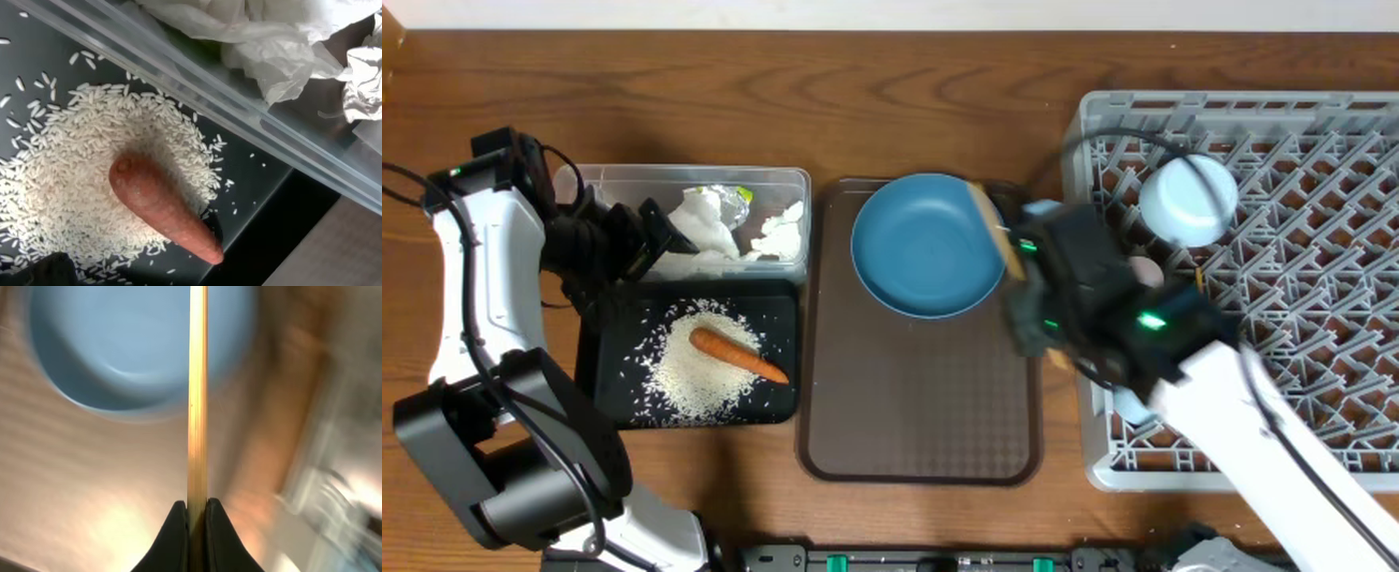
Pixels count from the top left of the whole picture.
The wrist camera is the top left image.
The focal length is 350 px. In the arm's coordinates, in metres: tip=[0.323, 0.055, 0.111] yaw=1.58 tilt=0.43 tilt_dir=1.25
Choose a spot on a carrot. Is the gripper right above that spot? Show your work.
Carrot: pixel (165, 208)
Where the gripper would land: (144, 95)
Error right in the picture ≈ -0.002 m
Error up in the picture ≈ -0.055 m
Picture right, in the arm's axes = (cos(yaw), sin(yaw)) = (cos(1.58), sin(1.58)) = (-0.009, 1.000)
Picture up, in the arm's axes = (-sin(yaw), cos(yaw)) = (-1.000, -0.009)
Move = error right × picture right + error up × picture up = -0.002 × (-0.009, 1.000) + (-0.055) × (-1.000, -0.009) = (0.055, -0.002) m
Goal = tip + move = (0.323, 0.055) + (0.055, -0.002) = (0.378, 0.053) m
Length of the move = √(0.055² + (-0.002)²) = 0.055 m
Lined up (within 0.02 m)? 0.055 ≥ 0.02, so no
